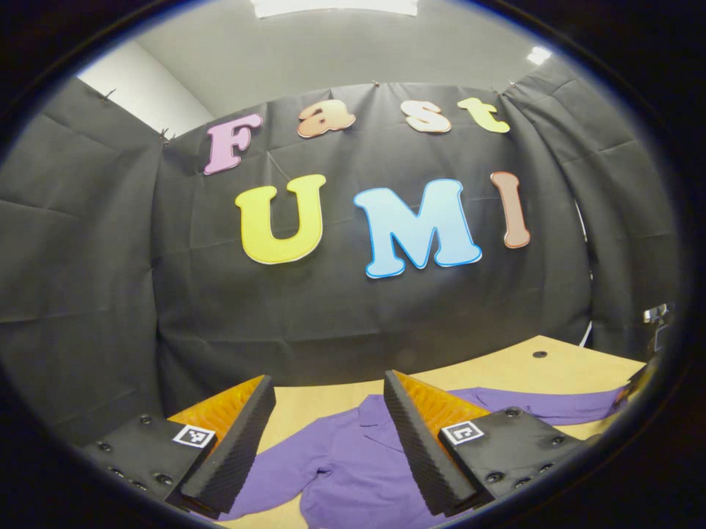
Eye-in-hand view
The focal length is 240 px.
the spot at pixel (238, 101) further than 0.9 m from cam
yes
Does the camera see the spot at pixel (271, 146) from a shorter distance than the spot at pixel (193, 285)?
no
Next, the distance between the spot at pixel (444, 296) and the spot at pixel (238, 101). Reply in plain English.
The direct distance between the spot at pixel (444, 296) and the spot at pixel (238, 101) works out to 3.494 m.
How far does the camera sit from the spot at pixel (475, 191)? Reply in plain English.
From where the picture was taken, the spot at pixel (475, 191) is about 0.728 m away.
